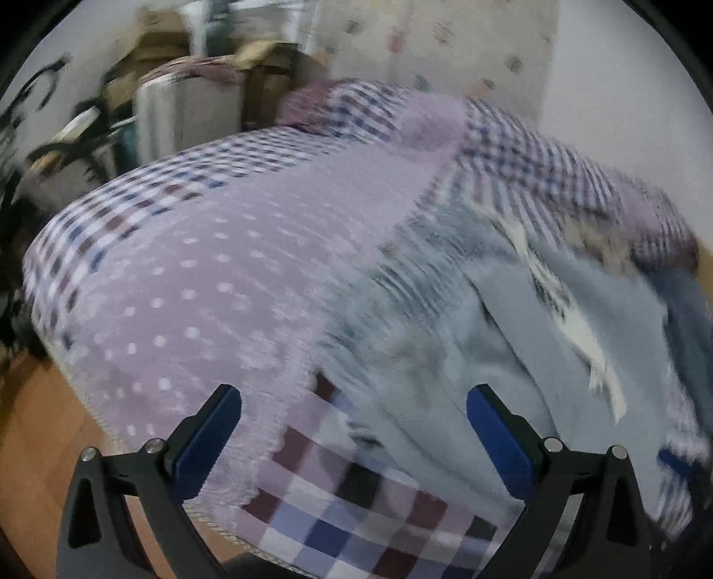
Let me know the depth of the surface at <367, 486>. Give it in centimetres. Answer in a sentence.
Measured from the camera, the surface at <367, 486> is 13.5 cm away.
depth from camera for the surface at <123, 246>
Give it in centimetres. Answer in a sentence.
The camera sees the surface at <123, 246> at a depth of 20.4 cm.
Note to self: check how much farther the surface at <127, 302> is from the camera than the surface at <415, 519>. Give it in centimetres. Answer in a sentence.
Along the viewing axis, the surface at <127, 302> lies beyond the surface at <415, 519> by 4.5 cm.
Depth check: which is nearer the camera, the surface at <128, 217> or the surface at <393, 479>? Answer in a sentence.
Out of the surface at <128, 217> and the surface at <393, 479>, closest to the camera is the surface at <393, 479>.
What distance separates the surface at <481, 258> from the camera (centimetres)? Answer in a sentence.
From where the picture was taken, the surface at <481, 258> is about 18.3 cm away.
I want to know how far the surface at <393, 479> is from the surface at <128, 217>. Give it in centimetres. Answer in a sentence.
As the crow flies, the surface at <393, 479> to the surface at <128, 217> is 37.8 cm.
